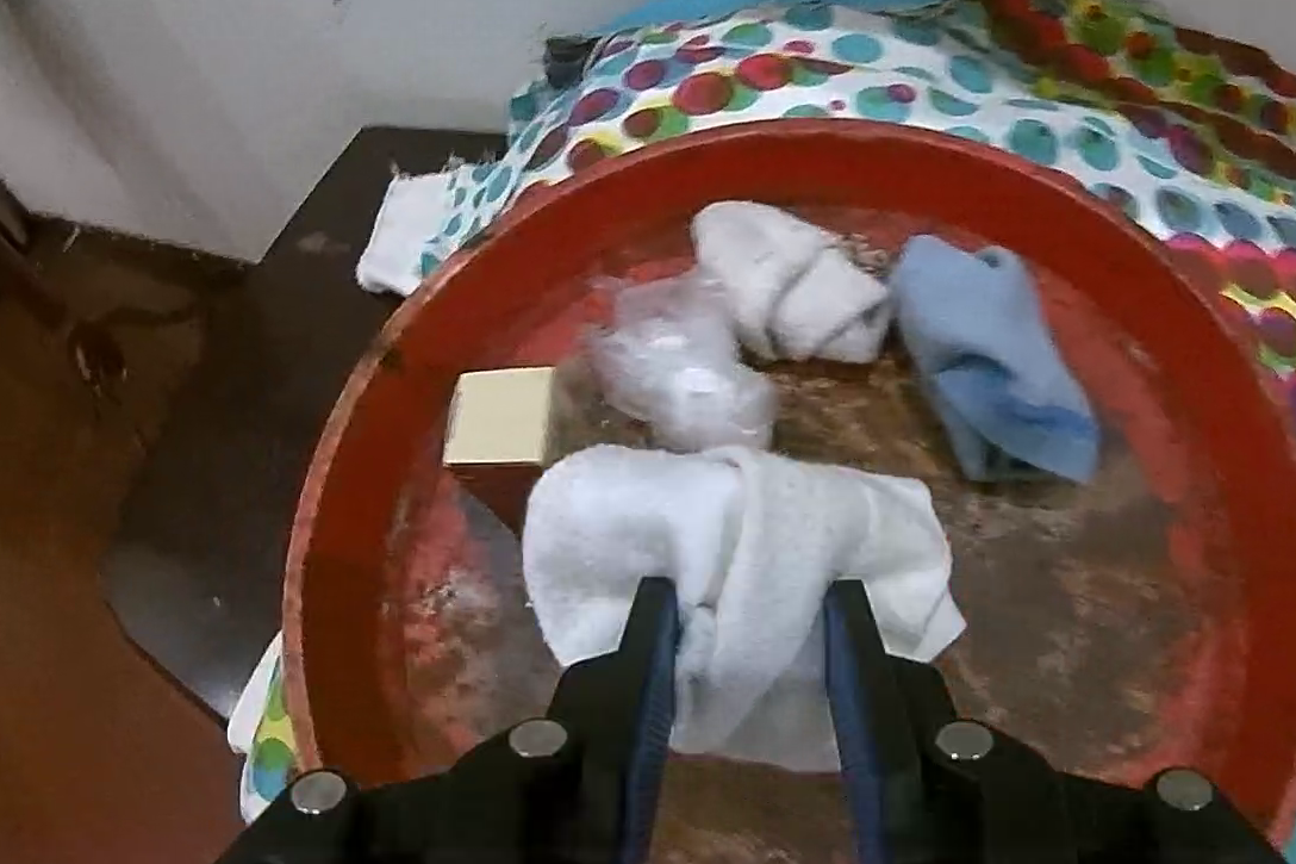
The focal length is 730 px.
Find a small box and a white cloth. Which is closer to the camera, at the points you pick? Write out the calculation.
Small box: at (499, 433), depth ≈ 18.2 cm
White cloth: at (797, 293), depth ≈ 23.4 cm
Depths: 18.2 < 23.4
Closer to the camera: small box
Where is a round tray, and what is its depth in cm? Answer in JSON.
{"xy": [1148, 615], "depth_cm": 20.3}
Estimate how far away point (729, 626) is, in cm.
10.6
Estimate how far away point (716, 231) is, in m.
0.24
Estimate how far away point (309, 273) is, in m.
0.51
